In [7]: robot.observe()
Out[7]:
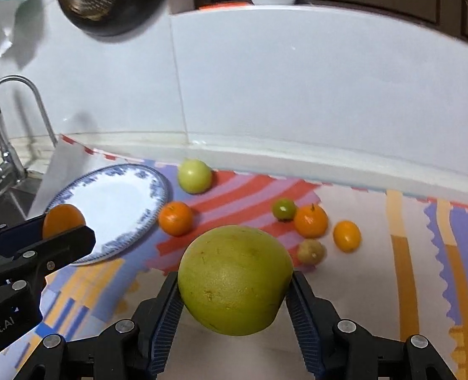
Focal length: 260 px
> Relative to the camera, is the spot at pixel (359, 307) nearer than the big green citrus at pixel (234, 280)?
No
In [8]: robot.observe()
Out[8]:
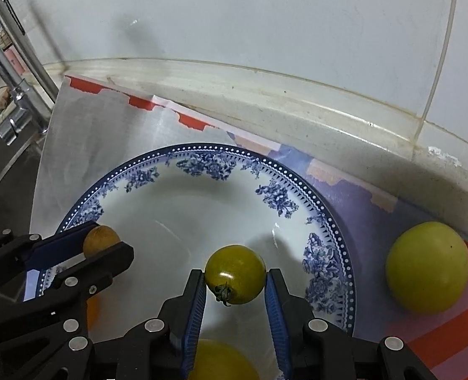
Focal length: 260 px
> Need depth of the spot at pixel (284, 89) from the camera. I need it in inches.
6.1
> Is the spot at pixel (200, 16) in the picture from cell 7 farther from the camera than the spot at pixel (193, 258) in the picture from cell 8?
Yes
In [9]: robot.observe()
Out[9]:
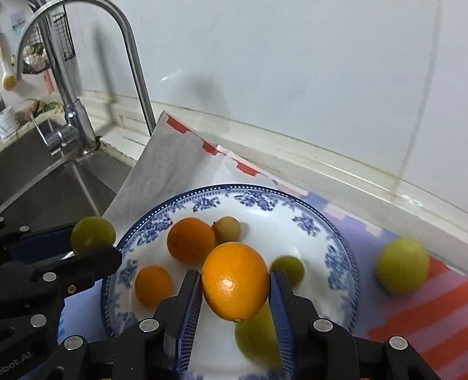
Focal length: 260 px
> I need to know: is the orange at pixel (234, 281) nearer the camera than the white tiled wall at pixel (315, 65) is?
Yes
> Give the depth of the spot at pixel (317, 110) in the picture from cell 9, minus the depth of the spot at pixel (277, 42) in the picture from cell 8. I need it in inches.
3.6
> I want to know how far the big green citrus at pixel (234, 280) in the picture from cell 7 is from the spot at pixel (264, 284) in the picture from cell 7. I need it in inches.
0.4
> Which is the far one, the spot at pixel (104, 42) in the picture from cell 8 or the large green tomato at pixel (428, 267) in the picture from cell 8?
spot at pixel (104, 42) in the picture from cell 8
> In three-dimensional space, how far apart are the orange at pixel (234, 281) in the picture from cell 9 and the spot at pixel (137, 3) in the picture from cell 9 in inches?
14.3
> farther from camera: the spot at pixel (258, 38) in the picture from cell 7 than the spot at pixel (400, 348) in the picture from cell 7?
Yes
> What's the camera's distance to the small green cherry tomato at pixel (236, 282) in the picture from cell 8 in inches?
4.1
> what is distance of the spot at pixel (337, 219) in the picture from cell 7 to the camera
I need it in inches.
12.0
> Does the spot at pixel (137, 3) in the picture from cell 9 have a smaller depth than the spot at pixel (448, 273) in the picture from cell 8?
No
